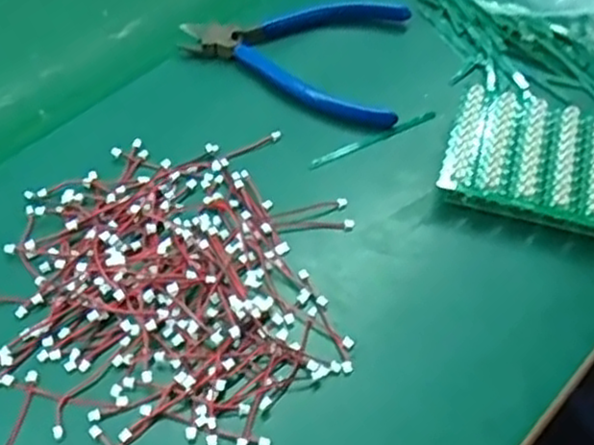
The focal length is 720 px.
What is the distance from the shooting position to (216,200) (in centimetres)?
38.6

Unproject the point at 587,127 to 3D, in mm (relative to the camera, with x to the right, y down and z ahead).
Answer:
(164, -54, 414)

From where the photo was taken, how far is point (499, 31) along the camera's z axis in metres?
0.478

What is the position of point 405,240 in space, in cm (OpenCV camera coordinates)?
(5.6, 1.0, 38.0)

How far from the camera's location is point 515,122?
41.3cm

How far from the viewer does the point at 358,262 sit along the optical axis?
369mm

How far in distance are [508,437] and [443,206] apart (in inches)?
5.06

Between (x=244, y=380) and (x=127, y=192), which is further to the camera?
(x=127, y=192)

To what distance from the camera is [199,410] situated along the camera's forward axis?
1.028ft

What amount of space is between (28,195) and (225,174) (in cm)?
10.5

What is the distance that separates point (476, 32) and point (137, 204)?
0.252m

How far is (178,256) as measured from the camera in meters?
0.355

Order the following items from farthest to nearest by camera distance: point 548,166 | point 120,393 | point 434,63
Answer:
point 434,63 → point 548,166 → point 120,393

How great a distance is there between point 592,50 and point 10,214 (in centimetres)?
36.9

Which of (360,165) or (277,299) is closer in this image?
(277,299)

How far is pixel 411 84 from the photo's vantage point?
0.459 meters

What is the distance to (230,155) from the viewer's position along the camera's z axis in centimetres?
40.5

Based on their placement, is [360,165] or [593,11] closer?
[360,165]

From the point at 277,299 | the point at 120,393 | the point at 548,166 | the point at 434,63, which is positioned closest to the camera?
the point at 120,393

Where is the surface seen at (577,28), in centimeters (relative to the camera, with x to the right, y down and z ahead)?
(18.3, -12.7, 48.2)

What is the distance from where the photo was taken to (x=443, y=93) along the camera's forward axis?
1.481 feet

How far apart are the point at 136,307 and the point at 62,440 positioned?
68mm
